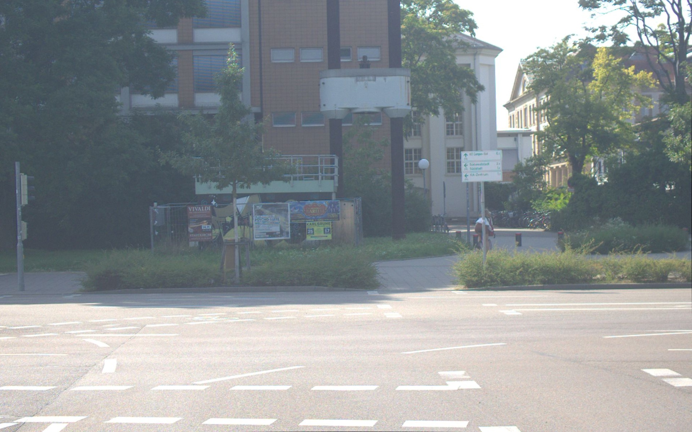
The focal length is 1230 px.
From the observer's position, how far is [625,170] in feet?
202

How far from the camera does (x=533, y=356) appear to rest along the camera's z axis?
12.7m

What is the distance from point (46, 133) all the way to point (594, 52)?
2789cm

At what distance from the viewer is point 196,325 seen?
63.8 feet

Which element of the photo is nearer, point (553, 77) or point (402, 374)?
point (402, 374)

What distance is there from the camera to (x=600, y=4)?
58.4m

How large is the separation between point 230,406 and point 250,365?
3038 millimetres

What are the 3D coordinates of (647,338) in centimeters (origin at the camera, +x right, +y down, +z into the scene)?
(369, 154, 1499)

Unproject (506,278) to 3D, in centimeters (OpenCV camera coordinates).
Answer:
(395, 161, 3000)

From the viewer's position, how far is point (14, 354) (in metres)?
14.9

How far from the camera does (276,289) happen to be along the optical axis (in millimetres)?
30930

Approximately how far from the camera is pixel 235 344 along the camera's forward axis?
1535 cm

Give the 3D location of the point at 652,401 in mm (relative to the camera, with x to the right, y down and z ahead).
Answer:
(2379, 1452, 9496)

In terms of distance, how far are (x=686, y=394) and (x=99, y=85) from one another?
118ft

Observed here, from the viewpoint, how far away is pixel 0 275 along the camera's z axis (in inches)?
1539

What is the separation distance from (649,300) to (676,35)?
42101 millimetres

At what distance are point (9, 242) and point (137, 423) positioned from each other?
3987cm

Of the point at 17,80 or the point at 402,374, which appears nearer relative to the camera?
the point at 402,374

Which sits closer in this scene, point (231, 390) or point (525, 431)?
point (525, 431)

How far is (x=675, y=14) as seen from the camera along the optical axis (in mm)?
62533

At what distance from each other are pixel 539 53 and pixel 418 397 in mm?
60327

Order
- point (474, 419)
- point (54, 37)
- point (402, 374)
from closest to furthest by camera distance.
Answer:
point (474, 419)
point (402, 374)
point (54, 37)

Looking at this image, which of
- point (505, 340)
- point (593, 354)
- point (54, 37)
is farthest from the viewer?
point (54, 37)
